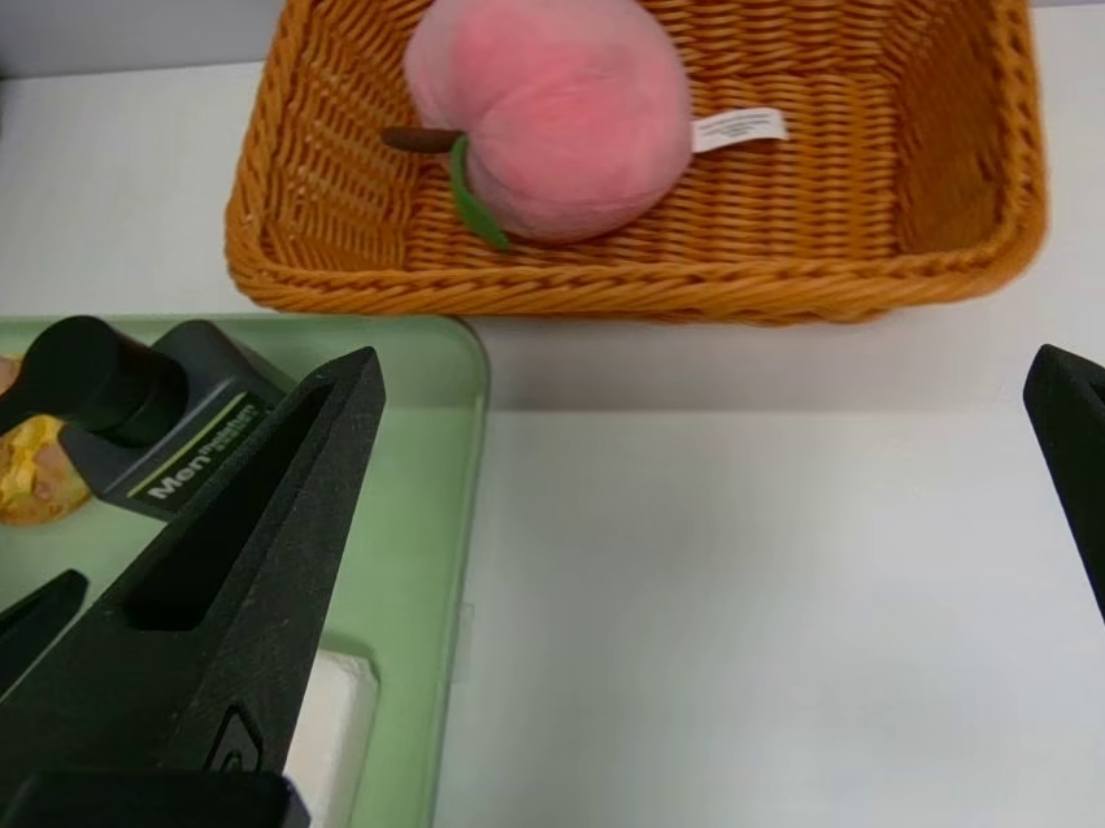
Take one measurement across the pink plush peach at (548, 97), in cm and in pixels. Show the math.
Actual size ≈ 9.5 cm
Opposite edges: (468, 161), (652, 16)
Size in the image = √((652 − 468)² + (161 − 16)²) = 234 px
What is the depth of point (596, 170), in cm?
31.9
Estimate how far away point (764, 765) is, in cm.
30.8
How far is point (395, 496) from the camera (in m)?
0.36
